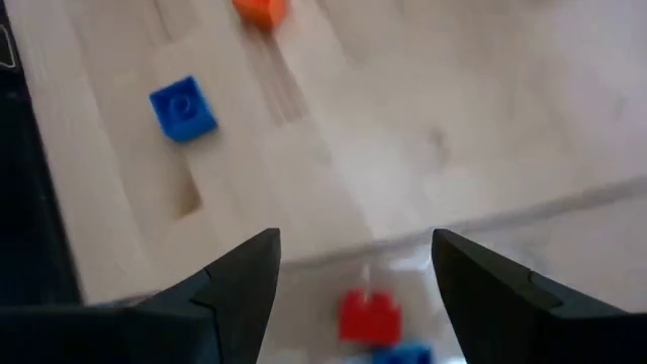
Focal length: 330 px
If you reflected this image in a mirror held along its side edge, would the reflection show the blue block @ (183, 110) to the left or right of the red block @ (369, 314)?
right
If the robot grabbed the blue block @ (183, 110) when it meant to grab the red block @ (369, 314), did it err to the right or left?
left
